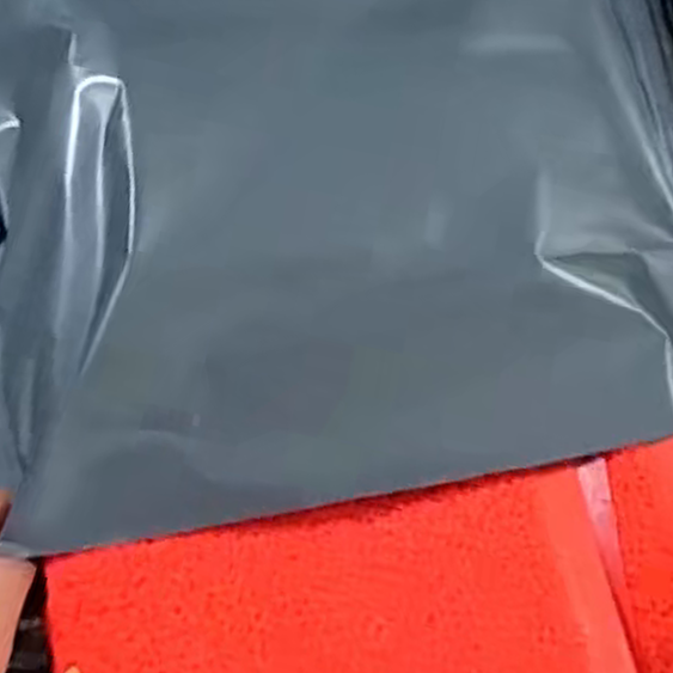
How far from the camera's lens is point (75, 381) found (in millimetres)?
422

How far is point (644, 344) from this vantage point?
1.499 ft

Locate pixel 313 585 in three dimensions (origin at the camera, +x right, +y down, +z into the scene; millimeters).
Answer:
(-11, 109, 439)

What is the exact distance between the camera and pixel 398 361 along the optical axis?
1.506ft

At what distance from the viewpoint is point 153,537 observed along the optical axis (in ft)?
1.39

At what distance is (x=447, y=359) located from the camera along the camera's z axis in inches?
18.16

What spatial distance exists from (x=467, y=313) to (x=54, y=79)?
0.24 m

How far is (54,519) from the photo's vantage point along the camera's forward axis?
41.7 cm

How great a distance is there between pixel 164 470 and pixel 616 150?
0.960 feet

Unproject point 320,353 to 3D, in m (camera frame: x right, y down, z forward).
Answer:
(-0.008, 0.006, 0.452)

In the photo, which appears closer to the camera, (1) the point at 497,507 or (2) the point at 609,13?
(1) the point at 497,507

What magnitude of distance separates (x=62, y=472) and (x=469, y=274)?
0.21 m

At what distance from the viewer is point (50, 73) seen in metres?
0.45

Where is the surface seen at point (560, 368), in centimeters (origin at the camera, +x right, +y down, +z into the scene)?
(10.8, 1.3, 45.9)

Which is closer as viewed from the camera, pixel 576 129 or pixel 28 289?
pixel 28 289

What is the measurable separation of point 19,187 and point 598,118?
1.032 feet

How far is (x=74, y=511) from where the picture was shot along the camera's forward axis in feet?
1.37

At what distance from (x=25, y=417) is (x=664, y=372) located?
306 mm

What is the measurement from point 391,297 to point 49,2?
0.24 metres

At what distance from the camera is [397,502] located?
0.45 m

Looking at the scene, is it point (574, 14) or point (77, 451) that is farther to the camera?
point (574, 14)
